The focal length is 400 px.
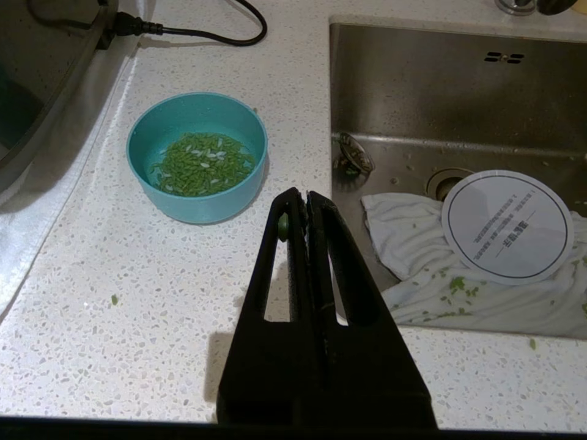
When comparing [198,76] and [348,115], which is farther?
[348,115]

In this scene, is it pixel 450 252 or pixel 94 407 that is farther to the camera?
pixel 450 252

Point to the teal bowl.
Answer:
(197,156)

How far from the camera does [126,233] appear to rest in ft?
1.060

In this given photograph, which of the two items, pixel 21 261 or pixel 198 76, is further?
pixel 198 76

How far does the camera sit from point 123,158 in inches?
14.28

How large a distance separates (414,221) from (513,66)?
9.95 inches

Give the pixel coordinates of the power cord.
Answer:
(191,30)

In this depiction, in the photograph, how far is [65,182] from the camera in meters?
0.342

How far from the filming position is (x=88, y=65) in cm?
39.8

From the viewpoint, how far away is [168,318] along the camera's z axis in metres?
0.291

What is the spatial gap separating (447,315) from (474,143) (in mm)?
315

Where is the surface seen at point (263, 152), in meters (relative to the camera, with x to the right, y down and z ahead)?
(-0.024, -0.053, 0.308)

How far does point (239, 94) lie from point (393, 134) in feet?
1.117

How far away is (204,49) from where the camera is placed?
45.0 centimetres

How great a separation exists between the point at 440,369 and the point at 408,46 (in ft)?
1.417

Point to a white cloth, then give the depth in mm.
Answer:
(516,300), 555 mm

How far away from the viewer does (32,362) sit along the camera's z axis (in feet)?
0.870

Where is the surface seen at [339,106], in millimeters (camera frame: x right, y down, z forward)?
(71, -183, 635)

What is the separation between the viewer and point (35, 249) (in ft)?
1.006
